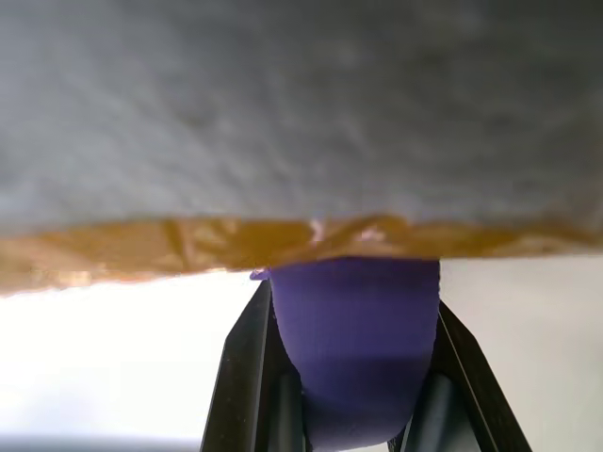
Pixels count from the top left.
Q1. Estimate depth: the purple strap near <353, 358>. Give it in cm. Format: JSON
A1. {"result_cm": 5.9}

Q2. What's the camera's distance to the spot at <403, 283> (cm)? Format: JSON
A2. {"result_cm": 5.6}

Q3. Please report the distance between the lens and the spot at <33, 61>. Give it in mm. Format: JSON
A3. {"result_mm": 51}

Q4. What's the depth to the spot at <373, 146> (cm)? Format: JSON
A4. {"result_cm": 5.3}

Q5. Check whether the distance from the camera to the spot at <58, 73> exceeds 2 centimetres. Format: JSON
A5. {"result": true}

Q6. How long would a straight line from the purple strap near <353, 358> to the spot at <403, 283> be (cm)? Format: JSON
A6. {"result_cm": 1.4}

